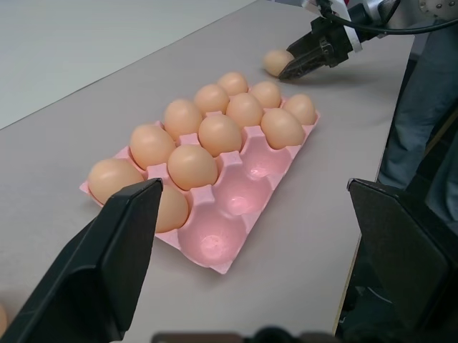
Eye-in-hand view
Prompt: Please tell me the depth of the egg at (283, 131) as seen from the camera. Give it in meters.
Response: Roughly 0.263 meters.

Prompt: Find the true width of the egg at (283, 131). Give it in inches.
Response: Roughly 1.4 inches.

